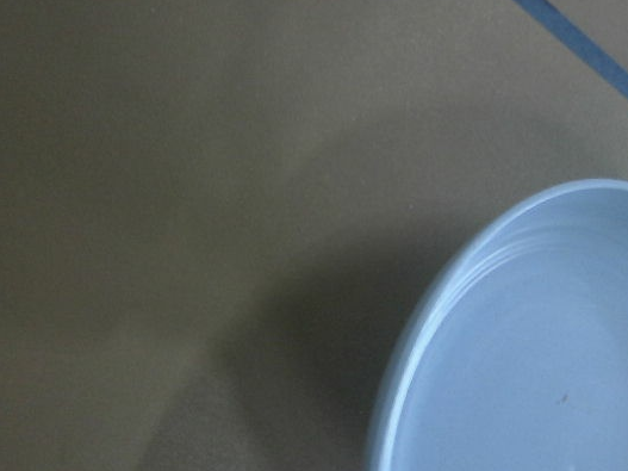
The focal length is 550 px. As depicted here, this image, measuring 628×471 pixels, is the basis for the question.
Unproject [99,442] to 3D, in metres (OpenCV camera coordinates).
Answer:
(-0.067, 0.065, 0.176)

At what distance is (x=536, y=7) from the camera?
21.5 centimetres

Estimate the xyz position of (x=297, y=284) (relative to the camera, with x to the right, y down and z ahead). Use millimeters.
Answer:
(-6, 17, 193)

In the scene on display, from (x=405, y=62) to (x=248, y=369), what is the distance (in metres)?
0.121

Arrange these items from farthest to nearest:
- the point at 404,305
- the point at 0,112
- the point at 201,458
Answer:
the point at 404,305 > the point at 201,458 > the point at 0,112

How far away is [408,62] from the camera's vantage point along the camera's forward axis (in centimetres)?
19.8

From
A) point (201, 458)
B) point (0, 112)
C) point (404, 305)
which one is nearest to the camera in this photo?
point (0, 112)

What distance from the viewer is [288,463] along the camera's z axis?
0.197m

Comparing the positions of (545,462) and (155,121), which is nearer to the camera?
(155,121)

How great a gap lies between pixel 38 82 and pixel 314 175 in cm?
8.8

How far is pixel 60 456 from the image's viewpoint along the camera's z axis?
0.172m

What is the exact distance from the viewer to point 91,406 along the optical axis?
17.4 centimetres

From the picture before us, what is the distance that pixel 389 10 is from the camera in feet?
0.634

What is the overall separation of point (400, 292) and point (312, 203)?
4.8 cm

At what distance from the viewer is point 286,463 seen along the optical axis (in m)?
0.196

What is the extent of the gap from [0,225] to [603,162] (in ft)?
0.750

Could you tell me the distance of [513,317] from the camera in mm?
208

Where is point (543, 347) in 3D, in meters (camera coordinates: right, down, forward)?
(0.088, 0.043, 0.213)

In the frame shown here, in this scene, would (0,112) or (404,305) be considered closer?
(0,112)

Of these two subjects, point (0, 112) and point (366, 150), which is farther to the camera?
point (366, 150)

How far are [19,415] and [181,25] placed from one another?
127mm

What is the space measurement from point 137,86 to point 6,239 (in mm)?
58

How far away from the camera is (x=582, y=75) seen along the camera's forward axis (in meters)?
0.226
